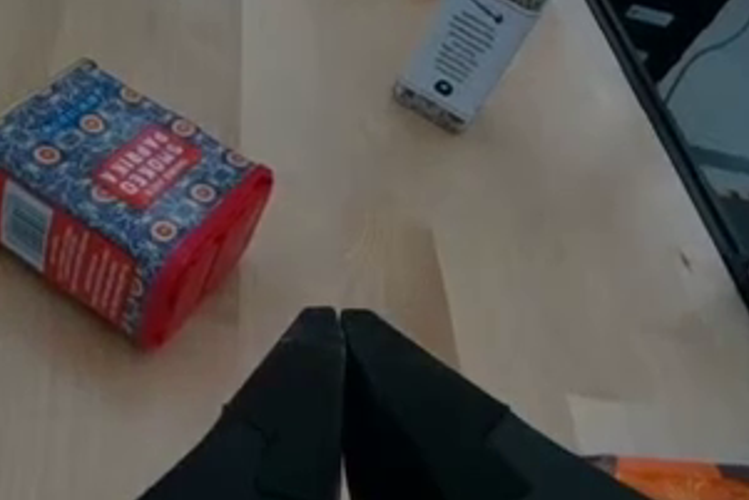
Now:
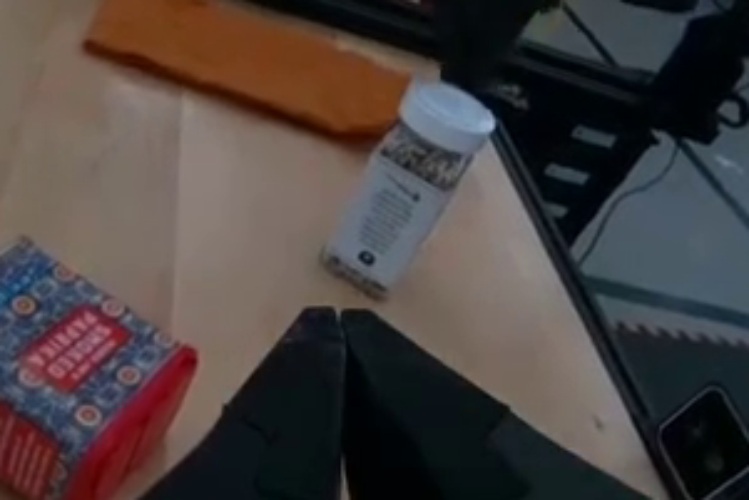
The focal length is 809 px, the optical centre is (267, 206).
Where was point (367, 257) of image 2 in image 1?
[444, 87]
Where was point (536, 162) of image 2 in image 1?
[617, 3]
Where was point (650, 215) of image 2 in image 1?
[726, 74]
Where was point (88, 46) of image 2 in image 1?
out of view
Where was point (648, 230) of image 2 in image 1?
[723, 90]
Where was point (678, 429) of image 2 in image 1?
out of view
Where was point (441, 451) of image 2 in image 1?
on the gripper
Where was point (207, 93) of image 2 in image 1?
out of view
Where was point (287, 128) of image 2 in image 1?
out of view
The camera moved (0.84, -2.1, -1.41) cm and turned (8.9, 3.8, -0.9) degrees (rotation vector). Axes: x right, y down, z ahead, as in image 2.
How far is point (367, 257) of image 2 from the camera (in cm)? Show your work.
Match in image 1: (444, 87)
Lens distortion: small
With the camera's turn undone = (444, 87) rotated by (-8.9, -3.8, 0.9) degrees = (388, 217)
Shift in y = 217 − 257 = -40 px
Pixels from centre = 217 − 206 = 11 px
Depth = (focal length × move down − pixels from centre × move ahead) ÷ shift = (809 × (-2.1) − 11 × (-1.41)) ÷ (-40) = (-1698.9 − (-15.51)) ÷ (-40) = -1683.39 ÷ (-40) = 42.1 cm
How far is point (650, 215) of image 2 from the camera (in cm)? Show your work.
Match in image 1: (726, 74)
Lens distortion: small
With the camera's turn undone = (726, 74) rotated by (-8.9, -3.8, 0.9) degrees = (653, 210)
Shift in y = 210 − 215 = -5 px, too small to triangulate
Depth by eye ≈ 237.2 cm
